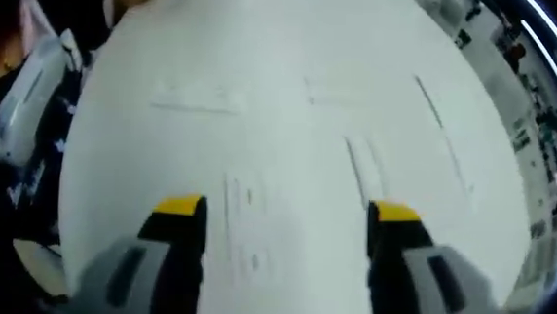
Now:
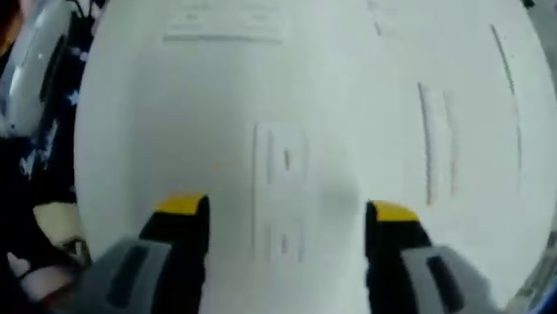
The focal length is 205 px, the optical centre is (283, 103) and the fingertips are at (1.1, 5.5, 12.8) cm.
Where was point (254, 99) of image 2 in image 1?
[221, 155]
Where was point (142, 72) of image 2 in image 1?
[127, 132]
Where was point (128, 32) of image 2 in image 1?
[114, 93]
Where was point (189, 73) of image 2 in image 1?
[168, 134]
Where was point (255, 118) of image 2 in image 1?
[223, 169]
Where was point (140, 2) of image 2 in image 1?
[125, 68]
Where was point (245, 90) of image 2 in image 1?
[214, 148]
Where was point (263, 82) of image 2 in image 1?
[227, 143]
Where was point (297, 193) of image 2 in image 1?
[260, 222]
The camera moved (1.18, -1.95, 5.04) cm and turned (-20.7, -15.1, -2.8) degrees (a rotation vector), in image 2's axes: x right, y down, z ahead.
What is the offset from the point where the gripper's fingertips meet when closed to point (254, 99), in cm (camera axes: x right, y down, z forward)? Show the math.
Same point in image 1: (221, 155)
Lens distortion: too large to triangulate
Depth: about 13.7 cm
Right of the camera = (x - centre x) * depth / focal length = (254 - 283) * 13.7 / 205 = -1.9 cm
Down from the camera = (y - centre y) * depth / focal length = (99 - 103) * 13.7 / 205 = -0.3 cm
Offset = (right, down, depth) - fingertips = (-1.9, -0.3, 13.7) - (1.1, 5.5, 12.8) = (-3.0, -5.8, 0.9) cm
Is that point where the fingertips would close? no
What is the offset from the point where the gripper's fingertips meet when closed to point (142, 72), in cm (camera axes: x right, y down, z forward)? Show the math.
Same point in image 1: (127, 132)
Lens distortion: too large to triangulate
Depth: about 13.8 cm
Right of the camera: about -11.6 cm
Down from the camera: about -2.5 cm
Offset = (right, down, depth) - fingertips = (-11.6, -2.5, 13.8) - (1.1, 5.5, 12.8) = (-12.7, -8.0, 1.0) cm
Is that point where the fingertips would close? no
